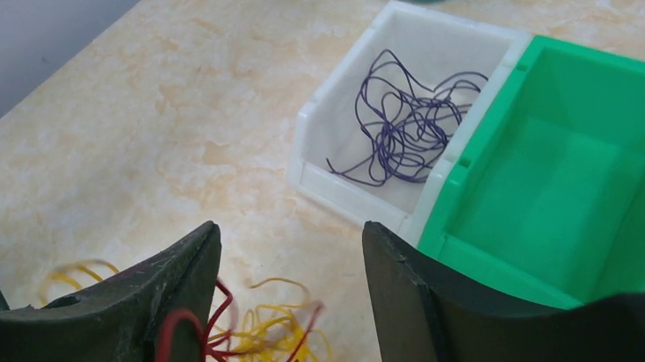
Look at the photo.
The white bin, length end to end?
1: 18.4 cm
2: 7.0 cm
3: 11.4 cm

1

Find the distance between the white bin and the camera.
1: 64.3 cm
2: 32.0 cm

2

